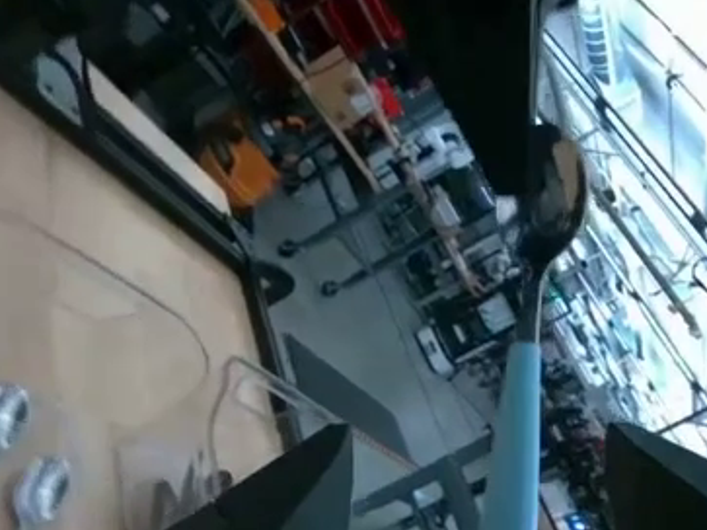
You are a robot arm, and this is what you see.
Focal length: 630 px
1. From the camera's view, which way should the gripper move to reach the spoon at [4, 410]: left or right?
left
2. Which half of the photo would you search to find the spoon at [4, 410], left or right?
left
